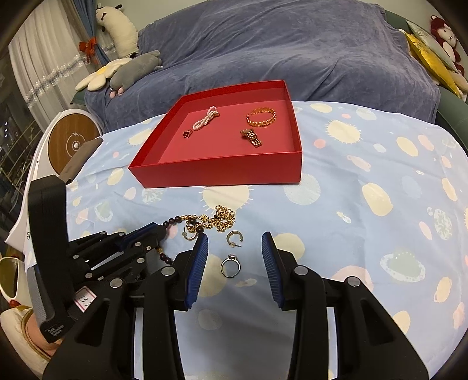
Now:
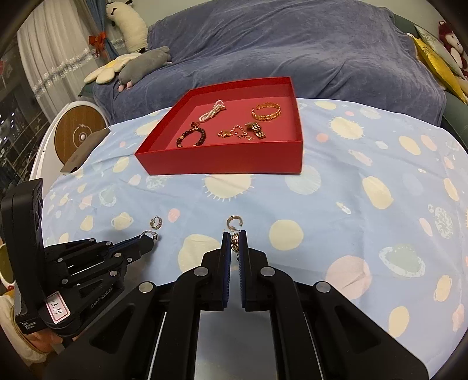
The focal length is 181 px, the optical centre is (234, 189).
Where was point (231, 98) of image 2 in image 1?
[224, 103]
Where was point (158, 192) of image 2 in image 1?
[154, 206]
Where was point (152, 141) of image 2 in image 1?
[145, 152]
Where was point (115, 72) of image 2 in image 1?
[107, 78]
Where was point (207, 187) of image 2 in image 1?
[205, 201]
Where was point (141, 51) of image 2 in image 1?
[132, 56]
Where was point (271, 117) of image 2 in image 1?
[266, 123]
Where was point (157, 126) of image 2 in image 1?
[150, 136]
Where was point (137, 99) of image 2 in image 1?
[129, 105]
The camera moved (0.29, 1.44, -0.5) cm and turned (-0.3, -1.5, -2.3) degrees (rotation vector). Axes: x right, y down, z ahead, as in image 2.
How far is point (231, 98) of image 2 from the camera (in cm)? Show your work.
Same point in image 1: (224, 103)
Lens distortion: too large to triangulate
Depth by eye ≈ 38.3 cm
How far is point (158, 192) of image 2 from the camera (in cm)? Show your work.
Same point in image 1: (154, 206)
Lens distortion: too large to triangulate
Depth by eye ≈ 25.1 cm
